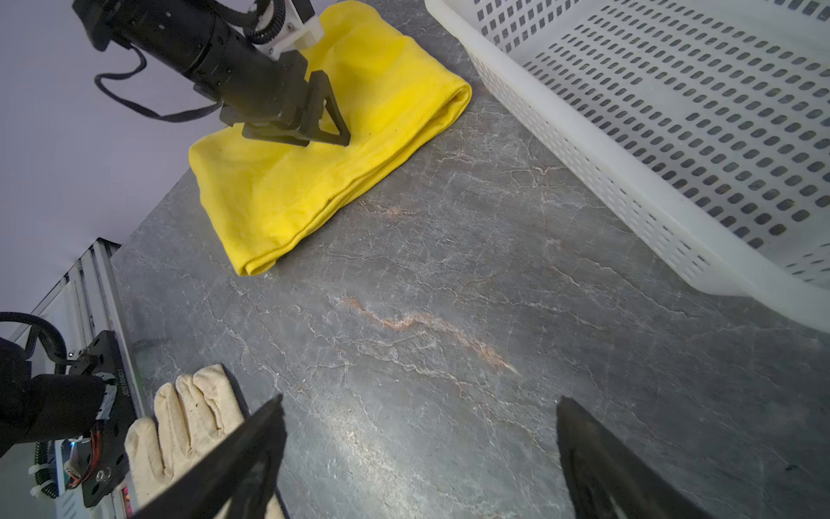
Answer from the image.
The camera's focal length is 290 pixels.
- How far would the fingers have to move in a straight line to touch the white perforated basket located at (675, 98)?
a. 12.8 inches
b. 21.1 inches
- a
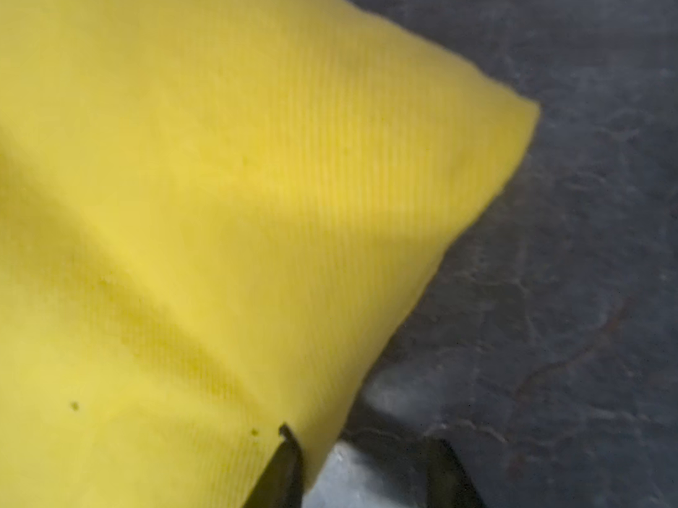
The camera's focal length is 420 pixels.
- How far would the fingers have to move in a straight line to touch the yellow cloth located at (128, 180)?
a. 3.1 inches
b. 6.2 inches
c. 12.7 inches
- a
